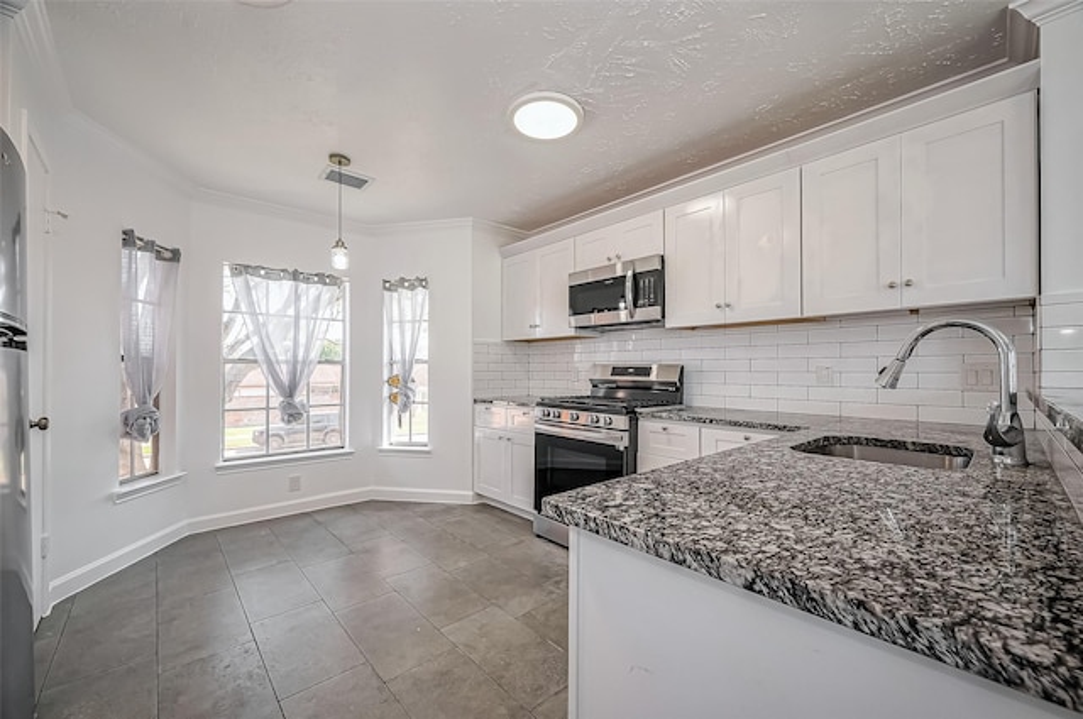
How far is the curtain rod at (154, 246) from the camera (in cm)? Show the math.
Edges: (121, 237), (180, 257)
Physical size ~ 40.0 cm
Size in the image = sqrt((180 - 121)**2 + (257 - 237)**2) = 62 px
Focal length ~ 450 px
Depth = focal length * physical size / size in the image = 450 * 40.0 / 62 = 290.3 cm
